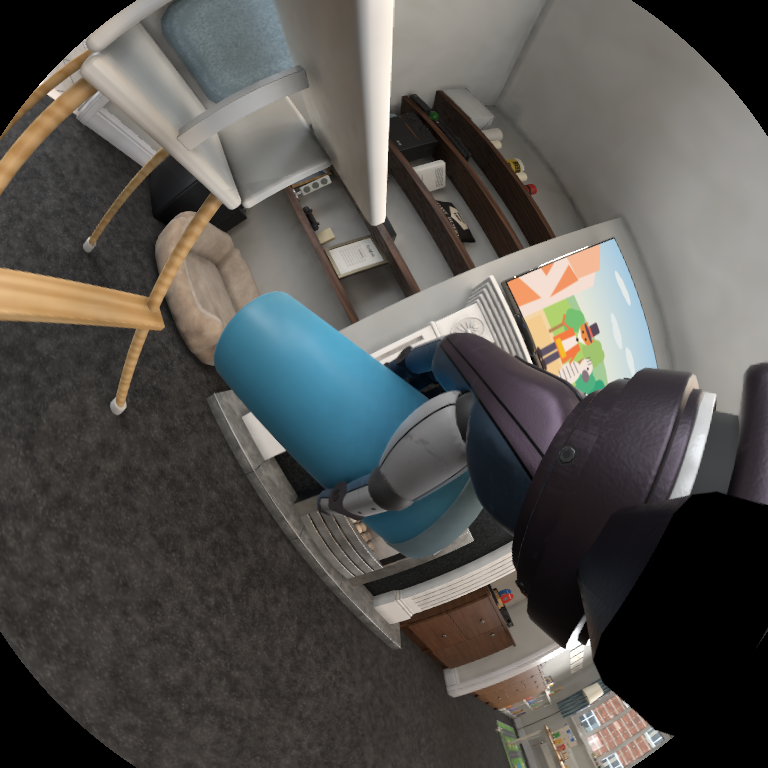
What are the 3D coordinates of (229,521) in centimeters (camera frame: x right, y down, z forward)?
(-48.3, 43.0, 69.3)

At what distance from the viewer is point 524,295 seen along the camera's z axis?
104.2 centimetres

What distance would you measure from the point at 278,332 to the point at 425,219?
1.561m

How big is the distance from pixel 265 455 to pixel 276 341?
1023 mm

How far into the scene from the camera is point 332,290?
1.451 meters

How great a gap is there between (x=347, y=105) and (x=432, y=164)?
1.444 m

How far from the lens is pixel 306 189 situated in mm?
1197

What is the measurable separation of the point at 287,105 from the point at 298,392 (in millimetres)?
576

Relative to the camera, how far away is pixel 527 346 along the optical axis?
3.342ft

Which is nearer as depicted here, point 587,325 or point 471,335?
point 471,335

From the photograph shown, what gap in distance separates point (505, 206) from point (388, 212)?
0.771 meters

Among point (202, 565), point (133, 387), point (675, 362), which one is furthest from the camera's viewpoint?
point (675, 362)

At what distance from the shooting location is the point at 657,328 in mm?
1127

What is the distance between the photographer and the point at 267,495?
0.912m

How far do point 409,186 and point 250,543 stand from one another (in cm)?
181.5

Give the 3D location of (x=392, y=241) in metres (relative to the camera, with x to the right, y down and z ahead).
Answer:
(0.041, -0.685, 1.203)

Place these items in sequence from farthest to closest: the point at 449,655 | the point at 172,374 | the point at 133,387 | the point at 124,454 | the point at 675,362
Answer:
the point at 449,655 → the point at 675,362 → the point at 172,374 → the point at 133,387 → the point at 124,454

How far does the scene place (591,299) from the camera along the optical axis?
1.023 meters

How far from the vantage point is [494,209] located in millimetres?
1187

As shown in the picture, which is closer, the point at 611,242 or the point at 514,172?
the point at 611,242

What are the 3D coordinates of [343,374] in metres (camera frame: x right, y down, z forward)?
(-0.018, -0.004, 0.121)

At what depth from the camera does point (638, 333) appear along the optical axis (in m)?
1.024

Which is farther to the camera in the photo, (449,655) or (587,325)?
(449,655)
